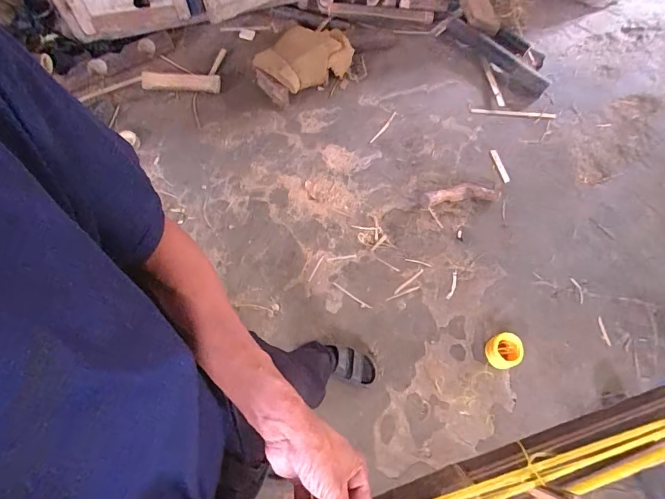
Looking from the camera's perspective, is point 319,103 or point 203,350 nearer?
point 203,350

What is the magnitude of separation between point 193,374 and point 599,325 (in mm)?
1393

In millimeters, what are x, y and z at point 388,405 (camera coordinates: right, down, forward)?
(164, 459, 1235)

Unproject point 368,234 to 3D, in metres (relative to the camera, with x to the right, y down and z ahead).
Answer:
(0.126, -0.052, 1.461)

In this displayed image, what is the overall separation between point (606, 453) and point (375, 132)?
138.5cm

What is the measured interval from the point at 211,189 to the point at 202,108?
411 mm

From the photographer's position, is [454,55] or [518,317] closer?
[518,317]

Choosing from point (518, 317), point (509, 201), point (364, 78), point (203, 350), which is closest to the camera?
point (203, 350)

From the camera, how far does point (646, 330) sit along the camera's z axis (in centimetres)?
134.4

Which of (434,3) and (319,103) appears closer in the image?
(319,103)

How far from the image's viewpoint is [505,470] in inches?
15.93

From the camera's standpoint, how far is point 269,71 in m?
1.643

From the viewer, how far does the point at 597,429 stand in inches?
16.78

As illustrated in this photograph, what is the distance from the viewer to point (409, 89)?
1.706 m

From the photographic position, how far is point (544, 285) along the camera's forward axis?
4.584 feet

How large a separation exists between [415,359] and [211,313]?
3.378 feet

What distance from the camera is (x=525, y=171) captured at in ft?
5.123

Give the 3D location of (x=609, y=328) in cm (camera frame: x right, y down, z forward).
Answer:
(88.5, 25.3, 134.1)

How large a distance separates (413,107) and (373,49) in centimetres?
37.2

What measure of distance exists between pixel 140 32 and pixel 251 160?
0.753 metres

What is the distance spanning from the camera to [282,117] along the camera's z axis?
1.689 meters

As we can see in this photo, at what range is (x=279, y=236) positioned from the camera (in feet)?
4.836

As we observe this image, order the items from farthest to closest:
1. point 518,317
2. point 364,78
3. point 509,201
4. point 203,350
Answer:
point 364,78 → point 509,201 → point 518,317 → point 203,350
